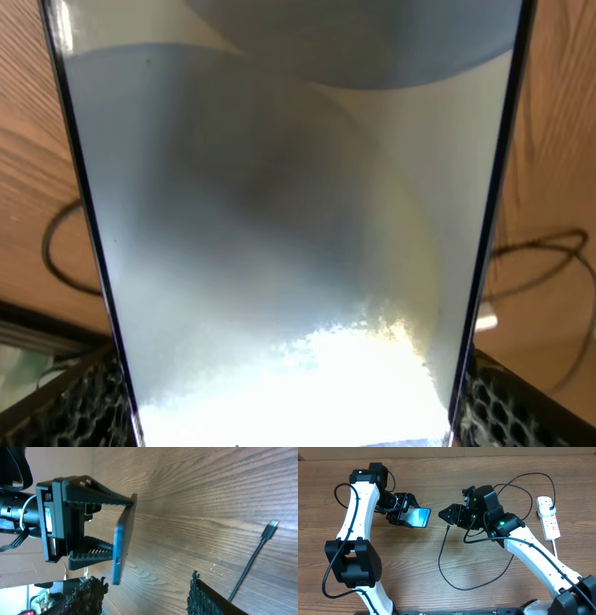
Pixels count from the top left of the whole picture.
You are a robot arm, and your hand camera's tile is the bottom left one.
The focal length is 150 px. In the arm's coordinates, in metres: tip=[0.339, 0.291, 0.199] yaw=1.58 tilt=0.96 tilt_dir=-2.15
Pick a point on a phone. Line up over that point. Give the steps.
Phone: pixel (123, 540)
Going straight down, the gripper lands at: (251, 557)
Gap right in the image ≈ -0.054 m
Gap up in the image ≈ 0.026 m
Image right, in the arm's axes = (cos(yaw), sin(yaw)) = (cos(1.58), sin(1.58)) = (-0.009, 1.000)
Image up, in the arm's axes = (-sin(yaw), cos(yaw)) = (-1.000, -0.009)
Move = gap right × image right + gap up × image up = -0.054 × (-0.009, 1.000) + 0.026 × (-1.000, -0.009) = (-0.026, -0.054) m
Goal = tip + move = (0.339, 0.291) + (-0.026, -0.054) = (0.313, 0.237) m
Length of the move = √((-0.026)² + (-0.054)²) = 0.060 m
Lined up already (within 0.02 m)? 0.060 ≥ 0.02, so no
